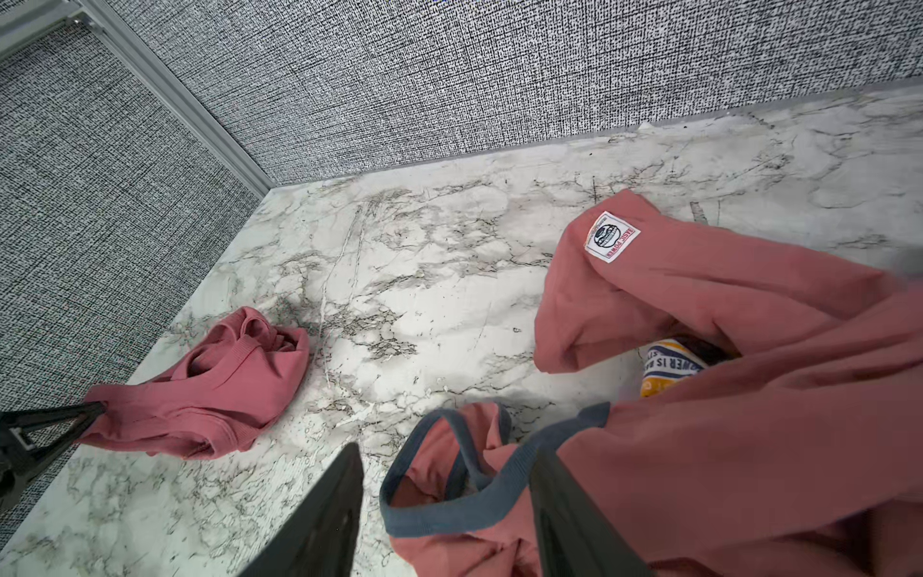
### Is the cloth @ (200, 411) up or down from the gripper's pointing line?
Down.

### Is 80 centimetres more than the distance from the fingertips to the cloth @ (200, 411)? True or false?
True.

